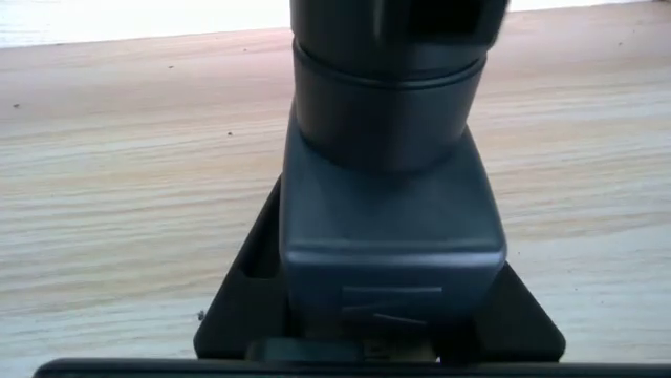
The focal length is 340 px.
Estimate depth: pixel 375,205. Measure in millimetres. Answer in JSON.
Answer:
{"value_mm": 68}
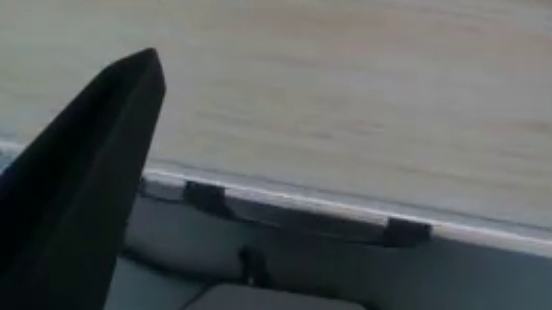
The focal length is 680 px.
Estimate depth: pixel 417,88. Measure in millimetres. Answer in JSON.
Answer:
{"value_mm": 253}
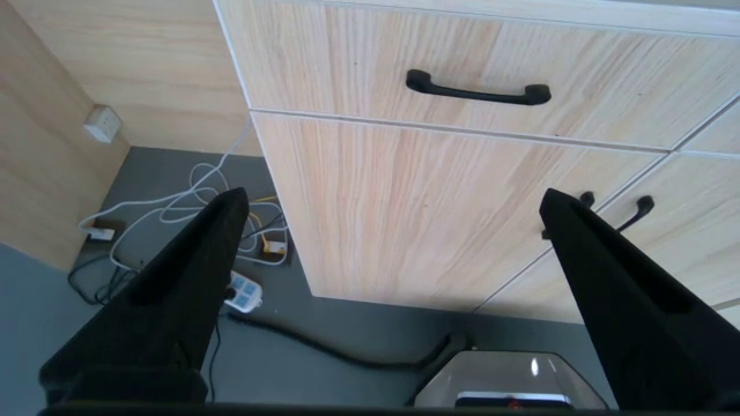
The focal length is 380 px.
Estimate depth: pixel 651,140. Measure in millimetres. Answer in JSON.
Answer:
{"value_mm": 391}
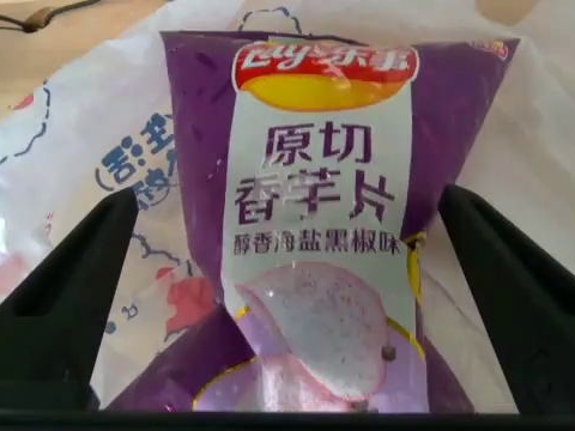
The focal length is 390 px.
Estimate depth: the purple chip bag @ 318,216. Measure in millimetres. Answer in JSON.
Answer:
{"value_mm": 112}
